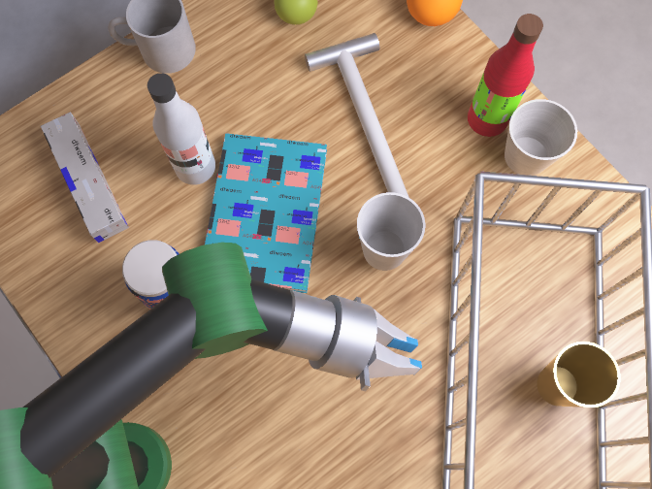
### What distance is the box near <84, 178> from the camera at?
0.999 meters

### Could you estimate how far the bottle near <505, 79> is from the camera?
0.919 meters

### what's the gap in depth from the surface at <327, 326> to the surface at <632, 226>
0.301 meters

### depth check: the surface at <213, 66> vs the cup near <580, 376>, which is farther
The surface at <213, 66>

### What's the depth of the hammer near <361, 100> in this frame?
1.050 meters

